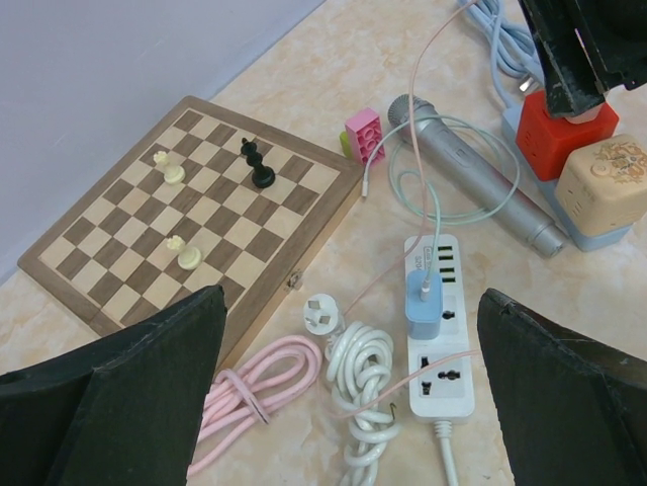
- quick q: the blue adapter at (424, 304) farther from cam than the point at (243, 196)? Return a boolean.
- false
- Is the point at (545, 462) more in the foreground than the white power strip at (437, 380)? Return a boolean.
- true
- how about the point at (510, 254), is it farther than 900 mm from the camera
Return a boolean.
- false
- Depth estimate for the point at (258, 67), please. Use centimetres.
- approximately 63 cm
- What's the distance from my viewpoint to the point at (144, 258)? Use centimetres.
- approximately 47 cm
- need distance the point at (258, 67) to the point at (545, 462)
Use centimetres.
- approximately 63 cm
